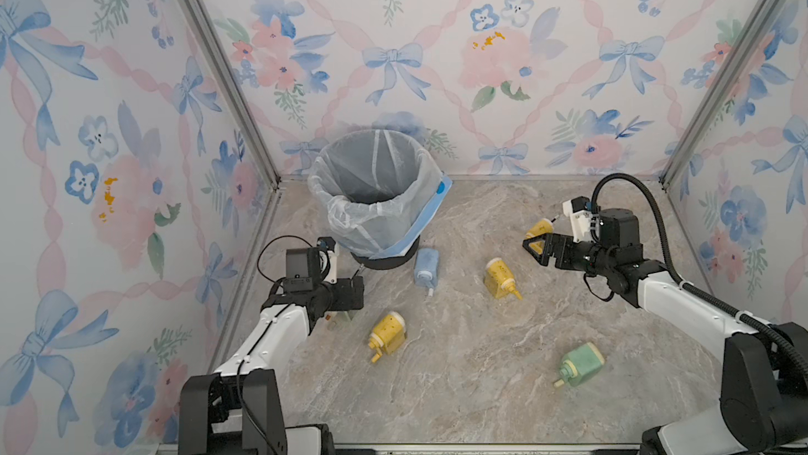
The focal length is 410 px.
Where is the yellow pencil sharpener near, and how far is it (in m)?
(388, 336), 0.848 m
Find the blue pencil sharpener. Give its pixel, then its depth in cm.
(427, 260), 95.9 cm
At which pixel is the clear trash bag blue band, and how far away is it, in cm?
(384, 187), 103.1 cm
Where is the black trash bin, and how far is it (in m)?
(377, 264), 1.034 m
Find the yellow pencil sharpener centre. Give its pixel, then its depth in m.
(499, 279), 0.932 m
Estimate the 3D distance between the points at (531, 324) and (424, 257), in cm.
28.9
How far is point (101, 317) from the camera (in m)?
0.635
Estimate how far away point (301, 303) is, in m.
0.633
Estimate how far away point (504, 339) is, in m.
0.921
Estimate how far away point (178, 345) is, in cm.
83.7
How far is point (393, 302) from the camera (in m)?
0.978
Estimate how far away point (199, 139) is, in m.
0.912
